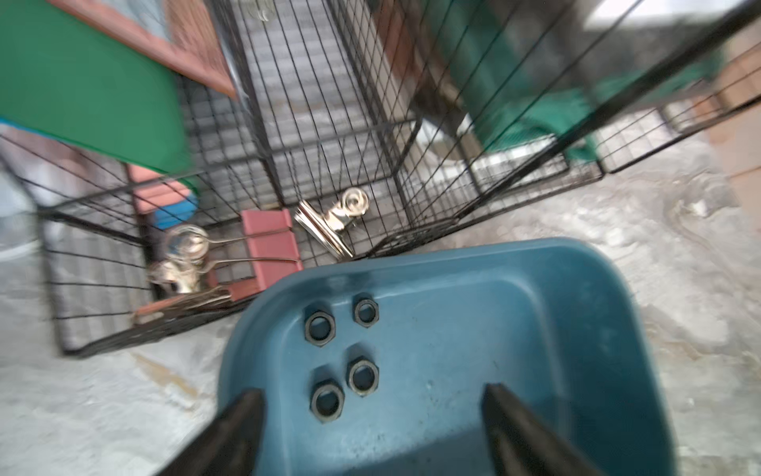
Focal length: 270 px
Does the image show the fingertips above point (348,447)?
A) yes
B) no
A) yes
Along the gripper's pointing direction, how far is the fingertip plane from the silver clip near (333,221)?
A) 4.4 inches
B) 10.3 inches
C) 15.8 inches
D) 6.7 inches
A) 4.4 inches
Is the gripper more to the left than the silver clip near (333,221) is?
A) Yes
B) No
B) No
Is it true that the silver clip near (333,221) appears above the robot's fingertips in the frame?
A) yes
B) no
A) yes
